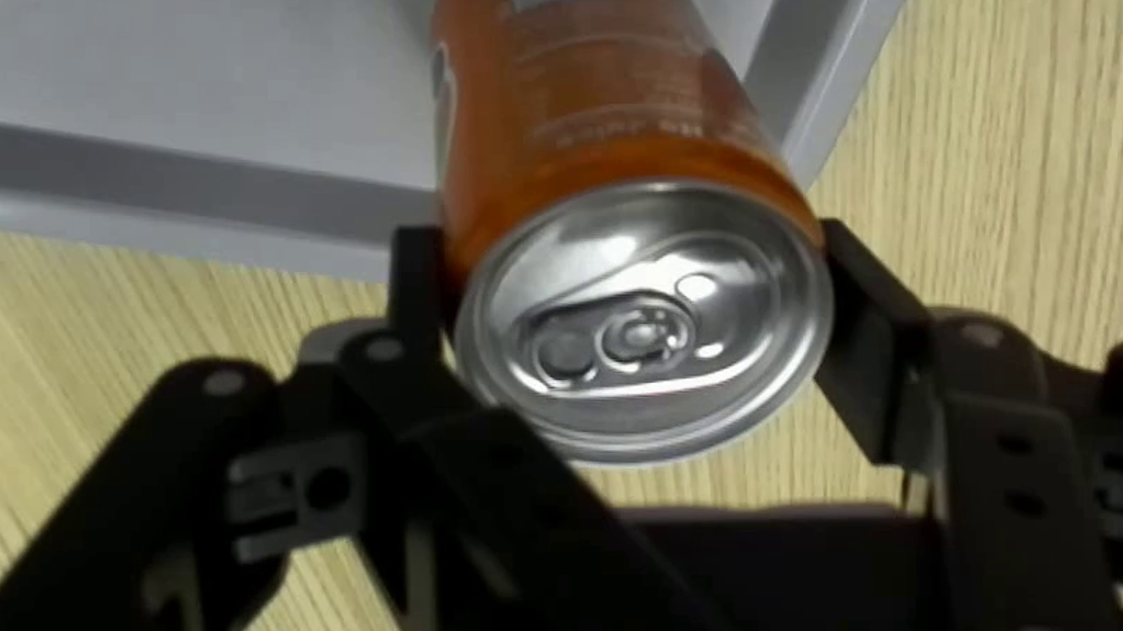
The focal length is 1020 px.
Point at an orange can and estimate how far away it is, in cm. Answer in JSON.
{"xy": [618, 184], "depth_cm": 13.8}
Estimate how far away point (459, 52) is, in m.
0.191
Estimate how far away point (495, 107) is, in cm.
16.4
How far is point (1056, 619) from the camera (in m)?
0.073
